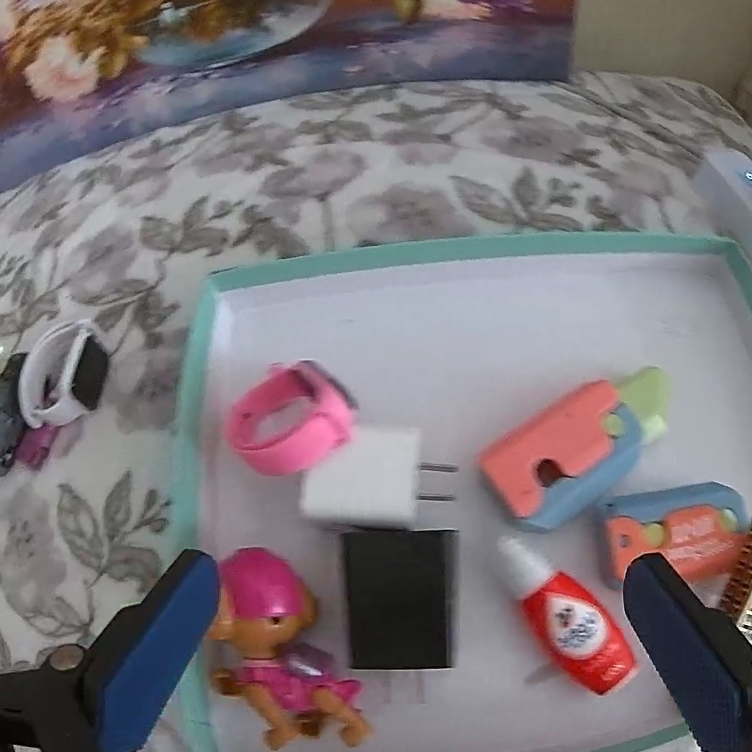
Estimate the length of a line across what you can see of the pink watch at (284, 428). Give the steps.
Physical size ≈ 4.7 cm
Edges: (248, 464), (335, 379)
Size in the image = √((335 − 248)² + (464 − 379)²) = 122 px
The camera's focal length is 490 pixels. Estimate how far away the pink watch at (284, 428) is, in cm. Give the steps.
Depth = focal length × physical size ÷ size in the image = 490 × 4.7 ÷ 122 = 18.9 cm
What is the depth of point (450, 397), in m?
0.223
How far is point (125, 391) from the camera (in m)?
0.233
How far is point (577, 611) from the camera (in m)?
0.164
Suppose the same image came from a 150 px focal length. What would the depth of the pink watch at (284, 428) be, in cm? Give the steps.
Depth = focal length × physical size ÷ size in the image = 150 × 4.7 ÷ 122 = 5.8 cm
